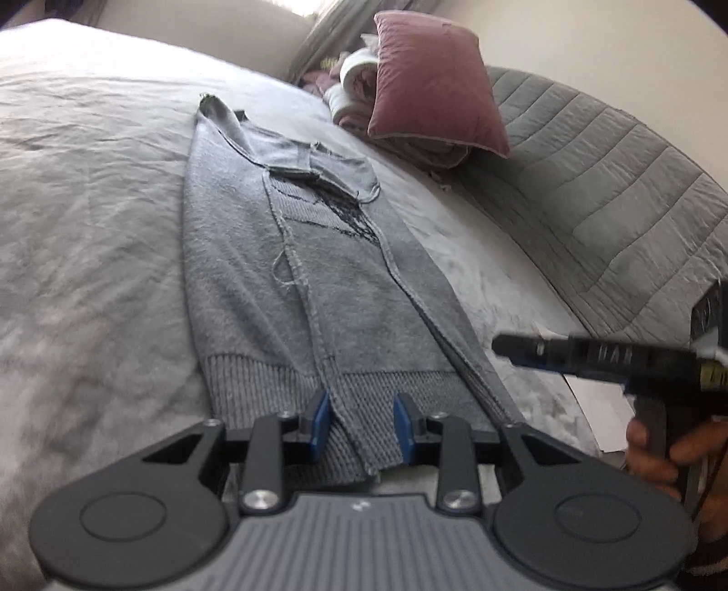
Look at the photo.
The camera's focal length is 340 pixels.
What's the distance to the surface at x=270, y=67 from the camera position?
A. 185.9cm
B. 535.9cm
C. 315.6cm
A
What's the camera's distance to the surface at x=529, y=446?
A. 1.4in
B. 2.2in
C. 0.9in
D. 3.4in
D
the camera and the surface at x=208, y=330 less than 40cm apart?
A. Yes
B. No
A
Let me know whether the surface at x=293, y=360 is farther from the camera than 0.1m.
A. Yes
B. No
A
